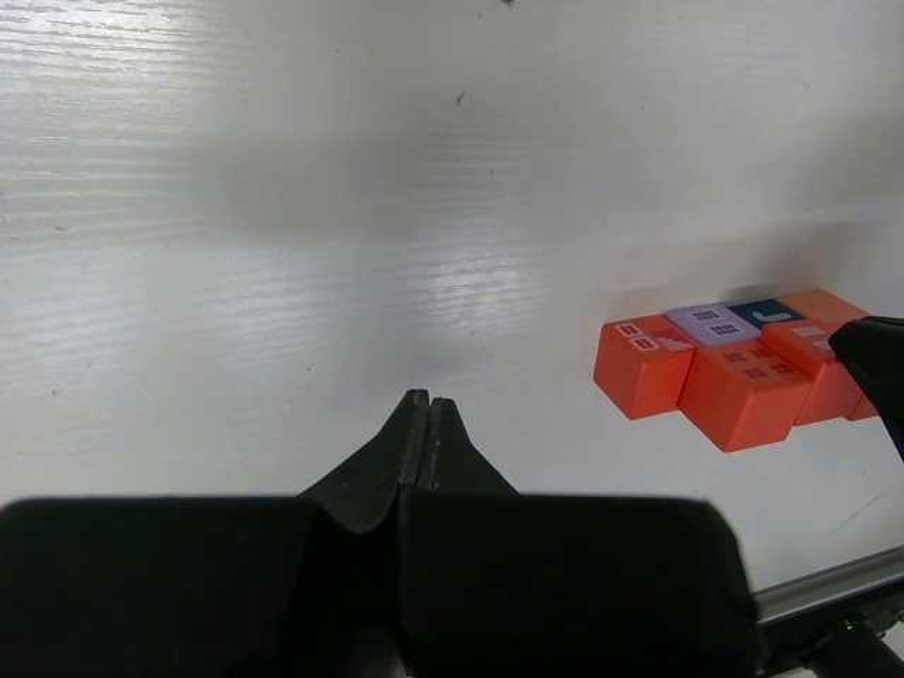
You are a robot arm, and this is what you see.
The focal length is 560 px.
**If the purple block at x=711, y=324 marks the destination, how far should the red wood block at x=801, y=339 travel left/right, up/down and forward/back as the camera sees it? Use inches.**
left 1 in; up 0 in; forward 1 in

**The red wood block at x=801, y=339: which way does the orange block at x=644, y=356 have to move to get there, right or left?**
right

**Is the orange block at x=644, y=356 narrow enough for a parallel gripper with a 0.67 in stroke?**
no

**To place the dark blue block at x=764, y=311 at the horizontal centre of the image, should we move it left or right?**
left

